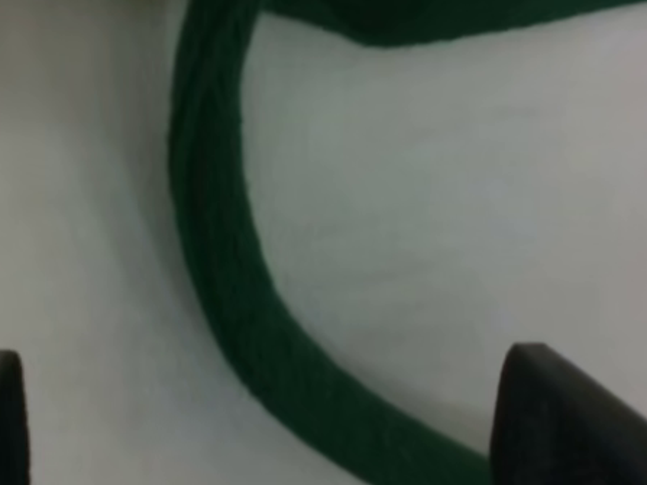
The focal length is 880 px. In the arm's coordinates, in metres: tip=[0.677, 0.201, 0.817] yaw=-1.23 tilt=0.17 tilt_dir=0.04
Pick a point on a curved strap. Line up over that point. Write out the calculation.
Curved strap: at (232, 264)
Spot straight below the gripper: (237, 263)
Gap right in the picture ≈ -0.001 m
Gap up in the picture ≈ 0.000 m
Picture right, in the arm's axes = (cos(yaw), sin(yaw)) = (cos(-1.23), sin(-1.23)) = (0.334, -0.942)
Picture up, in the arm's axes = (-sin(yaw), cos(yaw)) = (0.942, 0.334)
Move = gap right * picture right + gap up * picture up = -0.001 * (0.334, -0.942) + 0.000 * (0.942, 0.334) = (0.000, 0.001) m
Target = tip + move = (0.677, 0.201) + (0.000, 0.001) = (0.677, 0.202) m
Distance to move = sqrt(0.000^2 + 0.001^2) = 0.001 m
Lined up to begin with (within 0.02 m)? 0.001 < 0.02, so yes
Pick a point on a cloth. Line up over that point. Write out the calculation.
Cloth: at (209, 171)
Spot straight below the gripper: (237, 263)
Gap right in the picture ≈ -0.005 m
Gap up in the picture ≈ 0.021 m
Picture right, in the arm's axes = (cos(yaw), sin(yaw)) = (cos(-1.23), sin(-1.23)) = (0.334, -0.942)
Picture up, in the arm's axes = (-sin(yaw), cos(yaw)) = (0.942, 0.334)
Move = gap right * picture right + gap up * picture up = -0.005 * (0.334, -0.942) + 0.021 * (0.942, 0.334) = (0.018, 0.012) m
Target = tip + move = (0.677, 0.201) + (0.018, 0.012) = (0.695, 0.213) m
Distance to move = sqrt(0.018^2 + 0.012^2) = 0.022 m
Lined up to begin with (within 0.02 m)? 0.022 >= 0.02, so no
